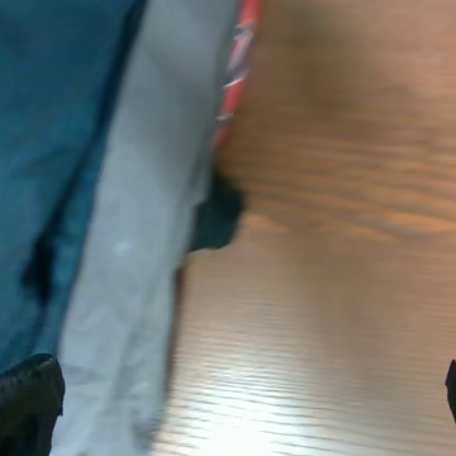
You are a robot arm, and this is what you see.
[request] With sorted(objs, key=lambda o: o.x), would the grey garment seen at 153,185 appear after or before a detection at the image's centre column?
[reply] Before
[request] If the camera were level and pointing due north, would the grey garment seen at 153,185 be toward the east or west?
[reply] West
